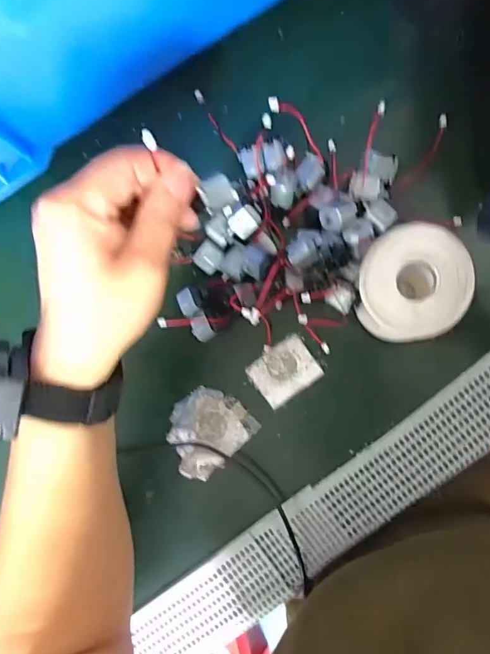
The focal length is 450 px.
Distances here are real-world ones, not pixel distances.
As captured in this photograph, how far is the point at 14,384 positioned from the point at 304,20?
0.995ft

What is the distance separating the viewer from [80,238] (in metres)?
0.205

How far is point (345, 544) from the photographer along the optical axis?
1.009 feet

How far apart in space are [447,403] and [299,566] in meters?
0.160

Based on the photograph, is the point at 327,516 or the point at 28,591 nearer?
the point at 28,591

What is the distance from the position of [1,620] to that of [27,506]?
71mm

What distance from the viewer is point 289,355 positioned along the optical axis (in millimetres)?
327

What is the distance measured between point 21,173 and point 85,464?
0.691 feet

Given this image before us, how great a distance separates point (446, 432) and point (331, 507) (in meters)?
0.099

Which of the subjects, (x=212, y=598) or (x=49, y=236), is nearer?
(x=49, y=236)

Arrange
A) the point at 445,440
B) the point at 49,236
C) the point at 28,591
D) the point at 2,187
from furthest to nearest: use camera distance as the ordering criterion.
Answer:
the point at 2,187, the point at 445,440, the point at 28,591, the point at 49,236

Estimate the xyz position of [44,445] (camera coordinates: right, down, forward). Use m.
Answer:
(-0.101, 0.062, 0.234)

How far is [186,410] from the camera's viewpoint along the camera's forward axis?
335 mm

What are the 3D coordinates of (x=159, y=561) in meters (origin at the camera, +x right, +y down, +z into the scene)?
(-0.067, 0.188, 0.350)

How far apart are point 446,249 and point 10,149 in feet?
0.934

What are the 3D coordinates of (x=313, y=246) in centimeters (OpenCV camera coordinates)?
(4.5, -5.0, 29.2)

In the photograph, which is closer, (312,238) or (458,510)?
(312,238)

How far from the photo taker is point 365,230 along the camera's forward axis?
0.930 ft

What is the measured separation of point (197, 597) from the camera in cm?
32.6

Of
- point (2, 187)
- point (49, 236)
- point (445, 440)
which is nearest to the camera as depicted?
point (49, 236)

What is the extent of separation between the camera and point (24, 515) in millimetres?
243

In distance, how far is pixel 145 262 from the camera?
22.0 cm

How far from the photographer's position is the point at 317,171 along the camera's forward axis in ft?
1.031
